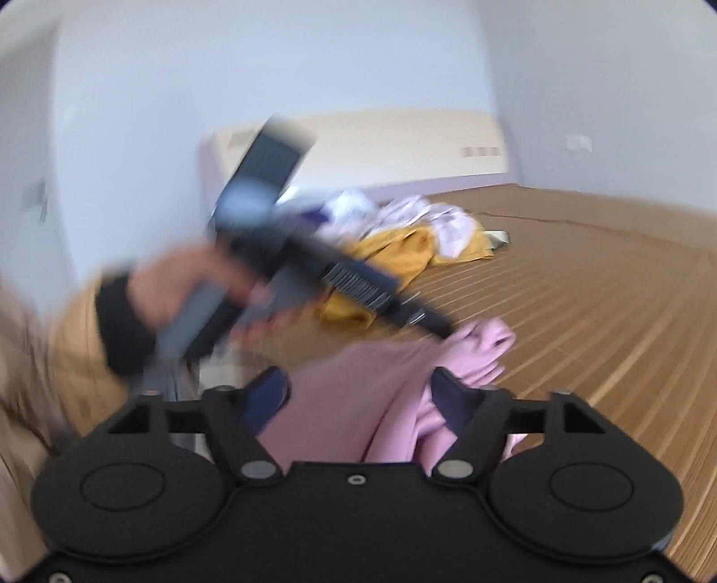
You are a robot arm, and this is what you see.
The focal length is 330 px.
How far does the camera sit from the spot at (480, 86)? No need to be exact.
approx. 1.7 m
Given the spot at (155, 302) and the spot at (555, 474), return the one closer to the camera.
the spot at (555, 474)
The spot at (237, 34) — depth? No need to be exact.
approx. 1.2 m
In this picture, how far from the camera is the spot at (326, 36)? No need to be exact.
approx. 1.4 m
So how far away from us is the spot at (293, 118) in this picture? No need to be exact.
approx. 1.4 m
camera to the spot at (588, 163) distance pls
No need to be exact.
approx. 1.4 m
What's the 3D distance the spot at (326, 36) to the spot at (155, 302)? No need to be exact.
approx. 1.8 m
Find the real distance, not the image one, between the spot at (555, 474) and the spot at (237, 34). No need to be exact.
approx. 1.9 m
